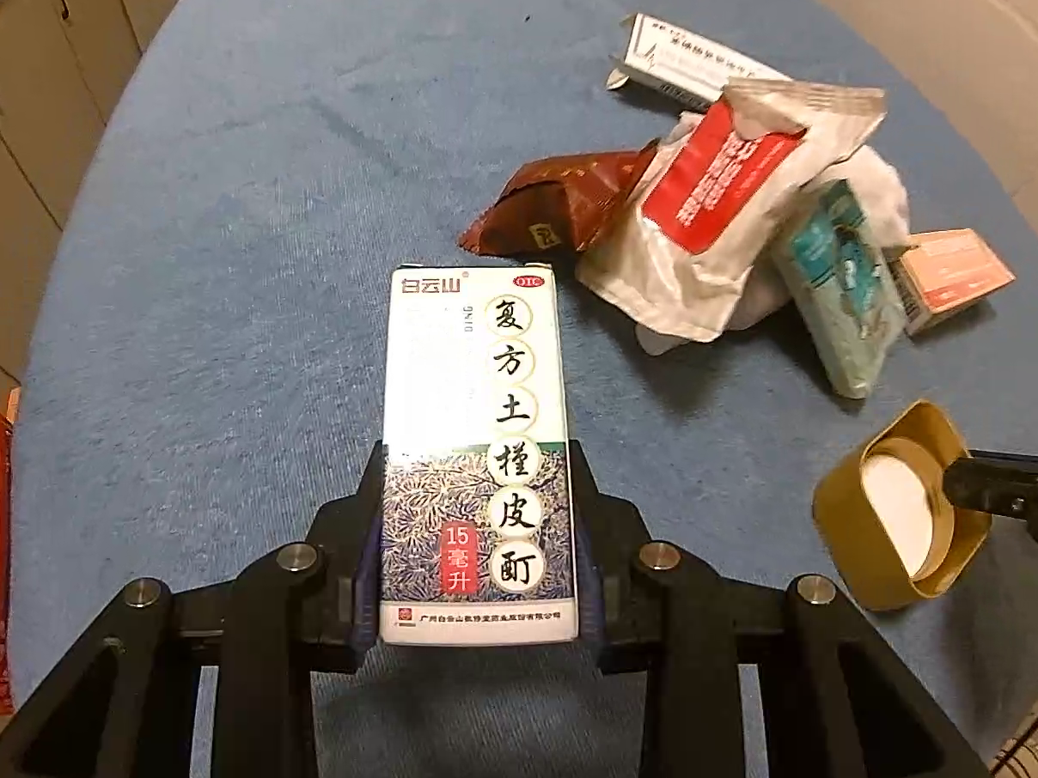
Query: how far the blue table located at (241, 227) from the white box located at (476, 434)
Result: A straight line from the blue table to the white box would be 6.8 inches long.
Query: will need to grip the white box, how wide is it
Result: The breadth of the white box is about 1.3 inches.
